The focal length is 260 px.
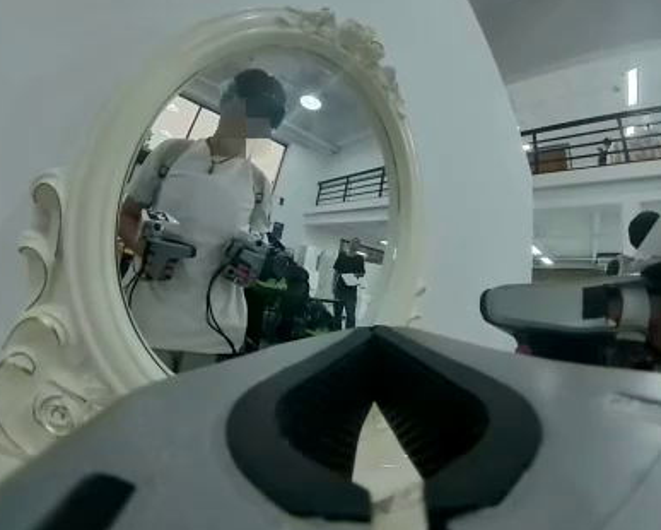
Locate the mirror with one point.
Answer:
[265, 214]

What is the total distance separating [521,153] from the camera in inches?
49.15

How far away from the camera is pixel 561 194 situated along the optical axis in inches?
95.39

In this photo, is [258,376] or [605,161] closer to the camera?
[258,376]

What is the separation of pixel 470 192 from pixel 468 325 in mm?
409

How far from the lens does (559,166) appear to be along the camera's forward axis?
2.519 meters

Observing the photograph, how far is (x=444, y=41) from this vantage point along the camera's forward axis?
59.4 cm

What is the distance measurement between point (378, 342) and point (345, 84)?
476 millimetres

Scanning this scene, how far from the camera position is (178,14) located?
0.686 ft

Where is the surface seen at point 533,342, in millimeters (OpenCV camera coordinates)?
(124, 56, 136)

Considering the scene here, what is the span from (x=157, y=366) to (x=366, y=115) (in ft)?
1.726

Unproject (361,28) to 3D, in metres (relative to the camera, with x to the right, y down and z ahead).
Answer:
(0.043, -0.410, 0.330)

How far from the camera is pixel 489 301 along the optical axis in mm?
152

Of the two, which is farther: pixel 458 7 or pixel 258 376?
pixel 458 7

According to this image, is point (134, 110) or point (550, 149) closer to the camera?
point (134, 110)

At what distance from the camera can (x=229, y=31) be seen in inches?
9.47

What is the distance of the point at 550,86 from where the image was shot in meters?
2.769

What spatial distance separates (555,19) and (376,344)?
17.008 ft
